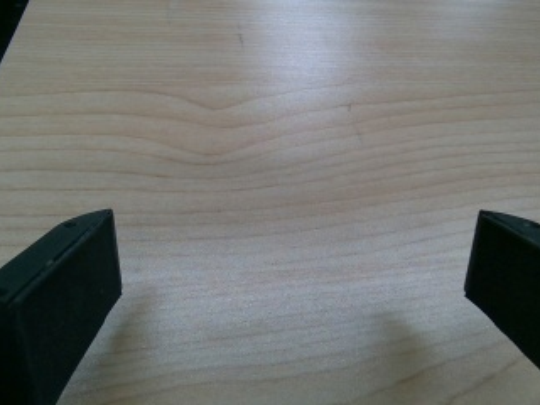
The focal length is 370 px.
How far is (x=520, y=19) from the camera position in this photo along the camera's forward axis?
8.50 inches

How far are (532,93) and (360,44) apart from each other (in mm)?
85

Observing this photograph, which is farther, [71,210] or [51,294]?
[71,210]

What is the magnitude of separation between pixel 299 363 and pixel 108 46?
0.159m

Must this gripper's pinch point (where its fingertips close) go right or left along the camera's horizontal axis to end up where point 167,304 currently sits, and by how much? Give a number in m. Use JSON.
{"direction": "left", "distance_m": 0.036}

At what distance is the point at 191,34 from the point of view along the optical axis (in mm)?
179

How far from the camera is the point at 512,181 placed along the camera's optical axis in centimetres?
14.5

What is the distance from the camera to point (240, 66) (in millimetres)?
169

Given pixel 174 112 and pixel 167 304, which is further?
pixel 174 112

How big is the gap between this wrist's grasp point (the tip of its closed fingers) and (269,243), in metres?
0.011

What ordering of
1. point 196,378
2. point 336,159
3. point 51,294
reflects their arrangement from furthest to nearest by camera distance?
point 336,159
point 196,378
point 51,294

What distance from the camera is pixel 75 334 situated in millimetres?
69

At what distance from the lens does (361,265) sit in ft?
0.391

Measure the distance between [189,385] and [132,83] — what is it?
0.402 feet

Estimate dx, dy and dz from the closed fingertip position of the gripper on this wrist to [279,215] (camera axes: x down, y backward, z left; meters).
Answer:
(-0.003, -0.013, 0.003)

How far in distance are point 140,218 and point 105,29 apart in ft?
0.364

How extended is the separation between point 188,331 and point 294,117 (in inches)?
3.71

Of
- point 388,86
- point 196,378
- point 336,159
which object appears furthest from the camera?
point 388,86

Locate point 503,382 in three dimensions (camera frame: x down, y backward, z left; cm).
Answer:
(5.0, -10.4, -6.5)

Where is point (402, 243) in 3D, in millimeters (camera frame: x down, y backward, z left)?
(14, -125, -45)

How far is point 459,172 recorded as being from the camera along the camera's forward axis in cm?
14.5

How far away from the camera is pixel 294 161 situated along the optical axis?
14.1cm

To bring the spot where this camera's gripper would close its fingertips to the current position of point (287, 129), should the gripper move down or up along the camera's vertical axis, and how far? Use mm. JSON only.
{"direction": "up", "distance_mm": 37}

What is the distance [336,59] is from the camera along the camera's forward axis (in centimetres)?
17.8

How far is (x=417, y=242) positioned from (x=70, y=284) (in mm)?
106

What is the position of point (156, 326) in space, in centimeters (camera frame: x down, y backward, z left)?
(3.5, -10.3, 3.2)

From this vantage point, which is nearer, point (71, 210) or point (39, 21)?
point (71, 210)
